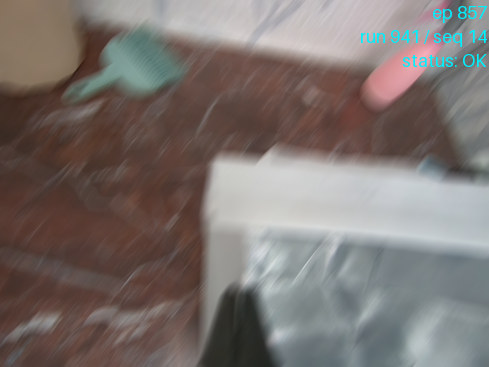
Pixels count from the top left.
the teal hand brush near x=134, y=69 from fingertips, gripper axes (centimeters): left 19.0; up 9.0; forward 35.7
